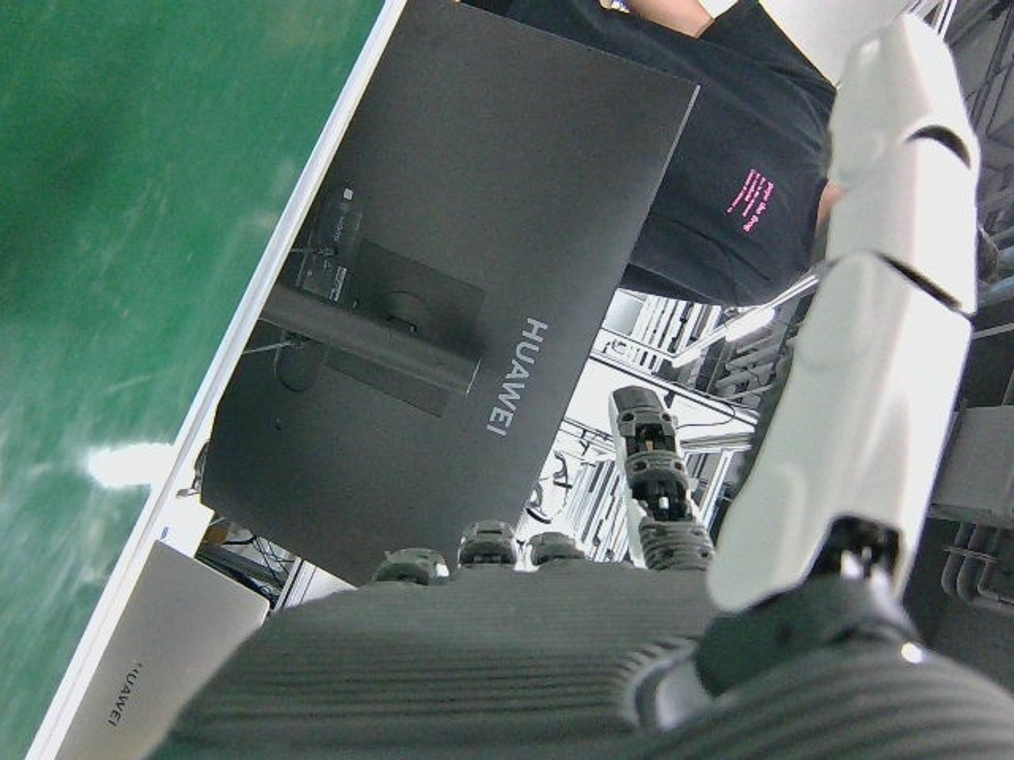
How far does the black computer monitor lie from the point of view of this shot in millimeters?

604

